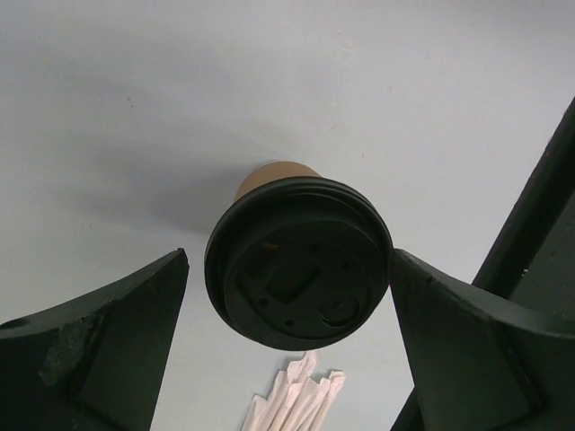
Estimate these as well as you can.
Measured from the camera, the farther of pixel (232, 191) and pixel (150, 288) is pixel (232, 191).
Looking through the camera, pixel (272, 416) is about three hundred twenty-one millimetres away.
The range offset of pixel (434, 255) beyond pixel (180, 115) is sixty-five millimetres.
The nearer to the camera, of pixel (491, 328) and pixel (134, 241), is pixel (491, 328).
